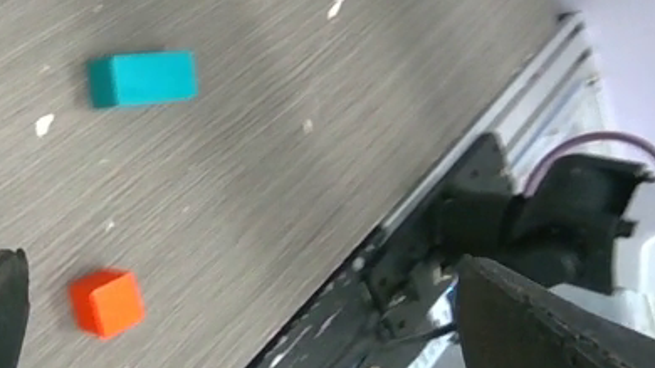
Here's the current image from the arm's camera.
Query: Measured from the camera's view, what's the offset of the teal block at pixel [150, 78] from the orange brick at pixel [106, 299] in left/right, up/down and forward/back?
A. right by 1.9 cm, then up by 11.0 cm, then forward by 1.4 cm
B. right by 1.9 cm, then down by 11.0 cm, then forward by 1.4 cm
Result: A
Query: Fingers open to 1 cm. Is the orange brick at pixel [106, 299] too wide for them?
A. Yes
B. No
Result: A
